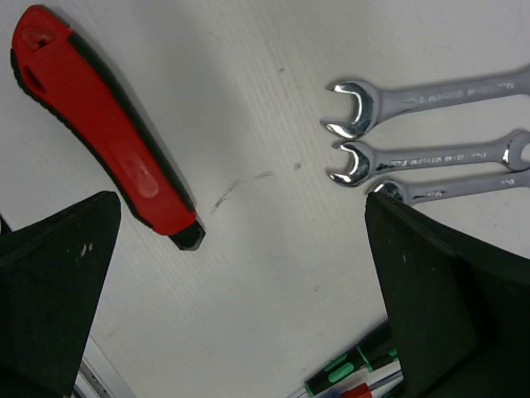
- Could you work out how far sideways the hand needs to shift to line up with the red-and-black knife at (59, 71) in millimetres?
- 92 millimetres left.
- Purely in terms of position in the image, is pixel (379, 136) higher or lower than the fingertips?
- Higher.
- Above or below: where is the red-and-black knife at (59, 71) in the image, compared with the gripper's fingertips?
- Above.
